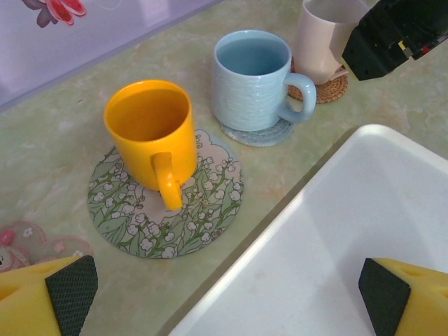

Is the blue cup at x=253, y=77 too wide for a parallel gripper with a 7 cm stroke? yes
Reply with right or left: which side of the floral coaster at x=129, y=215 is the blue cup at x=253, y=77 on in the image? right
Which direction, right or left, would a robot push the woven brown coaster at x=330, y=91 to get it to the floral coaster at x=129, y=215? left
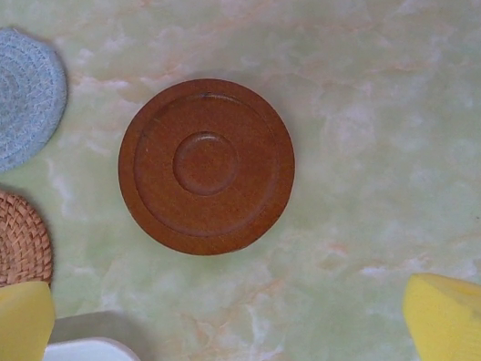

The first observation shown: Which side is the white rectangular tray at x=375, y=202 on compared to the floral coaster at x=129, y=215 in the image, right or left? right
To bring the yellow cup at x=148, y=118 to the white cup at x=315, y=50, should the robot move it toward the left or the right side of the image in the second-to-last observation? right
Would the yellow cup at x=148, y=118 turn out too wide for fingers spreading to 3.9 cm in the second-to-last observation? yes
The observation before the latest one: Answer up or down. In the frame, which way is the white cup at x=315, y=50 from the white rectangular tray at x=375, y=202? up
